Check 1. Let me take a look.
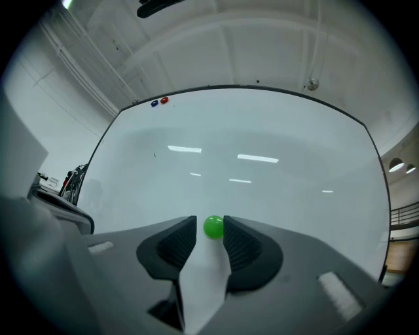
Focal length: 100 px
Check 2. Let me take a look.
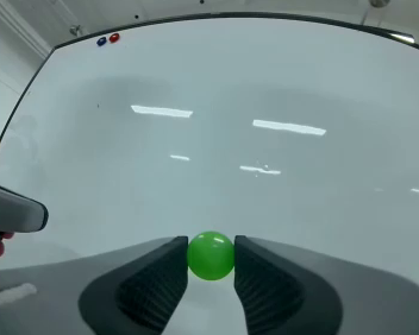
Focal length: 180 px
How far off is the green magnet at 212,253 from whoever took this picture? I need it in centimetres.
10.7 cm
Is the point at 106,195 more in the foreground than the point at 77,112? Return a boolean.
true
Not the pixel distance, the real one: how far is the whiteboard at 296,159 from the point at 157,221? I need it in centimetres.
18.1 cm
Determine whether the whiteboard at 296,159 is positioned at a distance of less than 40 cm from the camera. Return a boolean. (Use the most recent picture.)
true
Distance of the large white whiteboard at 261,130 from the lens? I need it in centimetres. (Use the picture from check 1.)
17.1 cm
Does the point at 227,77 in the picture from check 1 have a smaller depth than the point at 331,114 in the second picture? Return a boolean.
false
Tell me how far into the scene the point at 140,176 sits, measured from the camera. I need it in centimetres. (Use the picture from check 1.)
17.6 cm
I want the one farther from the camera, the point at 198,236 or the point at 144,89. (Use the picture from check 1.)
the point at 144,89
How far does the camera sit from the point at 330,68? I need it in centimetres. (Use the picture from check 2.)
22.9 cm
